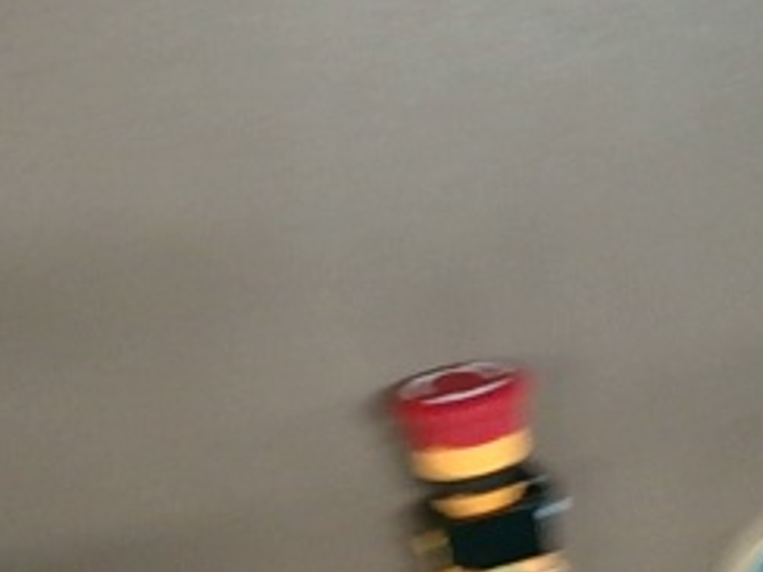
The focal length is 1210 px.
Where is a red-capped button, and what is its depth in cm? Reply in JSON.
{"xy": [470, 404], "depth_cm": 33.4}
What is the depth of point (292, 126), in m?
0.35
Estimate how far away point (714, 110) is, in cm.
36.6
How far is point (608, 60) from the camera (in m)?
0.36
